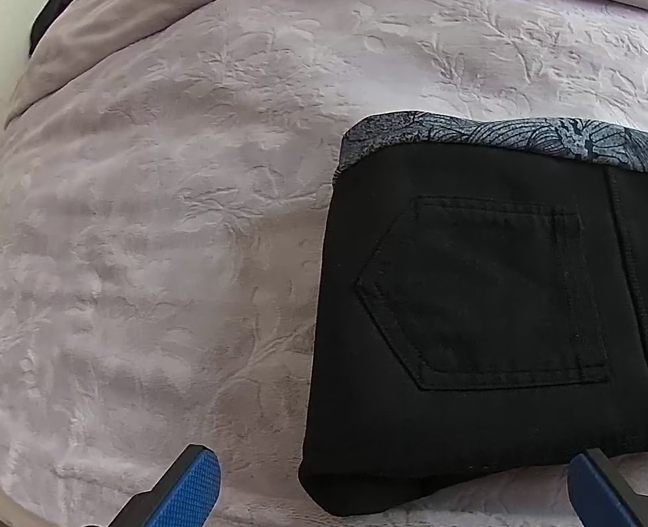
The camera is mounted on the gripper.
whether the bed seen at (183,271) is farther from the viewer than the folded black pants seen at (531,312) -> Yes
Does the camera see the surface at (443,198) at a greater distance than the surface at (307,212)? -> No
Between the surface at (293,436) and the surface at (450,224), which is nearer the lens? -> The surface at (450,224)
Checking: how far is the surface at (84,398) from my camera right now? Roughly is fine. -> ~27 cm
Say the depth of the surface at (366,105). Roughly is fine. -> ~31 cm
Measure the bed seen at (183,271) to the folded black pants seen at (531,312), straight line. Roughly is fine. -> ~23 cm
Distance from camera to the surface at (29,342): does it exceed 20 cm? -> Yes
